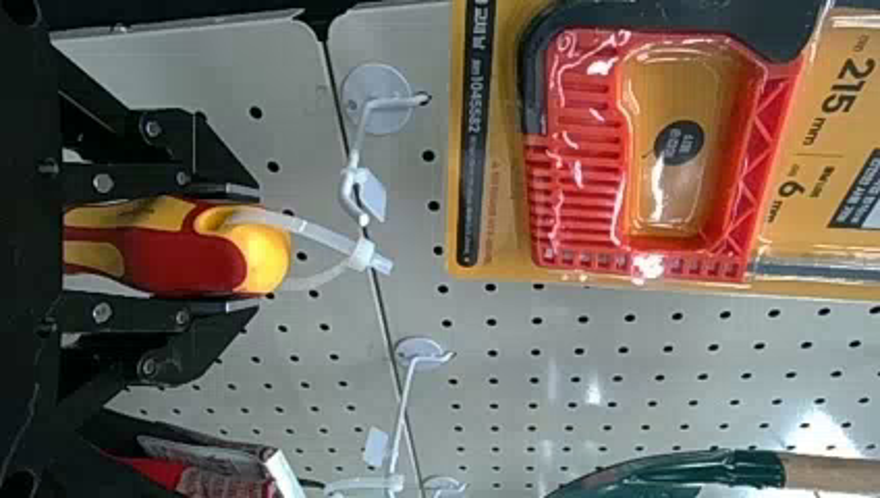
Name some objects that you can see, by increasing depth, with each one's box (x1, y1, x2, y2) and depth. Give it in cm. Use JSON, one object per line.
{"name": "red packaged hand saw", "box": [519, 0, 826, 282], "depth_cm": 13.7}
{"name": "white pegboard hook", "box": [338, 64, 432, 228], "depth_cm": 21.1}
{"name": "white pegboard hook", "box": [324, 338, 455, 498], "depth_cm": 30.9}

